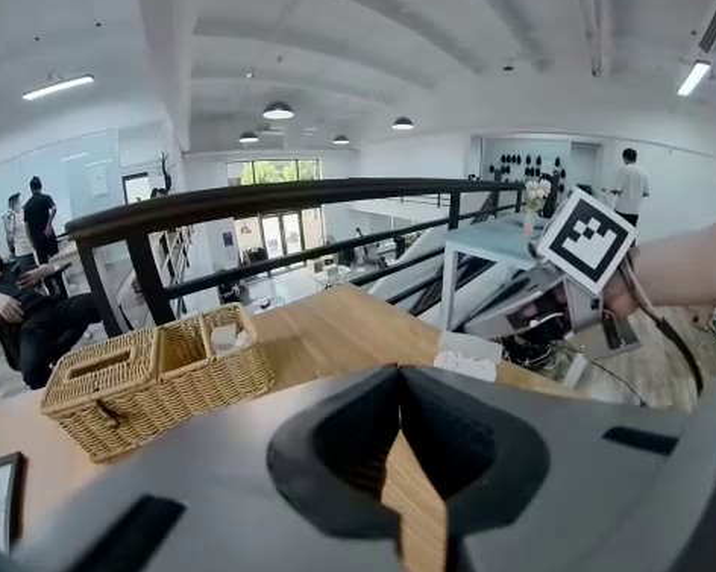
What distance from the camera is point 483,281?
1.937 metres

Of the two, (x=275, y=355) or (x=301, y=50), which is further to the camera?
(x=301, y=50)

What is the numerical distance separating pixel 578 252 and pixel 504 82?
20.284 ft

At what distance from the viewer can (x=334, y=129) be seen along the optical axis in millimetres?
6626

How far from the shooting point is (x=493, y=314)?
0.215 m

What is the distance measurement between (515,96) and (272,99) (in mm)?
6196

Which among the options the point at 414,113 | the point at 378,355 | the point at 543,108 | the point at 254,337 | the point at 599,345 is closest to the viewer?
the point at 599,345

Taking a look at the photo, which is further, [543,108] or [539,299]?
[543,108]

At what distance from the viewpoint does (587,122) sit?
7.896 ft

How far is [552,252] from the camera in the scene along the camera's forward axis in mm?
142

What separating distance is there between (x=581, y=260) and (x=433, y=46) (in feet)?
18.097

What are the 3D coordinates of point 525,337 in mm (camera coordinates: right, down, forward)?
(171, 60, 200)

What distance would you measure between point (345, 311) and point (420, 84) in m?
6.585

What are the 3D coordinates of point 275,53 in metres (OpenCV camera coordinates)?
(-1.860, -4.413, 3.108)

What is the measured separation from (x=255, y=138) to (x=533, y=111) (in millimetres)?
6992

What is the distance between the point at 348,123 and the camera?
21.809ft

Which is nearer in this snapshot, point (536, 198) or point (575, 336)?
point (575, 336)

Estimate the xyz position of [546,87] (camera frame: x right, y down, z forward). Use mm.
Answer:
(3789, -4038, 2626)

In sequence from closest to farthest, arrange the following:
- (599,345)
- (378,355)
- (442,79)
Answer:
1. (599,345)
2. (378,355)
3. (442,79)

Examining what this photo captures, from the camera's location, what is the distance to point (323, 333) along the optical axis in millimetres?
447

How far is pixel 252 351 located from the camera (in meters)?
0.293

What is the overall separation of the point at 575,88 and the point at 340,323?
6.003 meters

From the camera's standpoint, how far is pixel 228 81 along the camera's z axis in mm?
3755
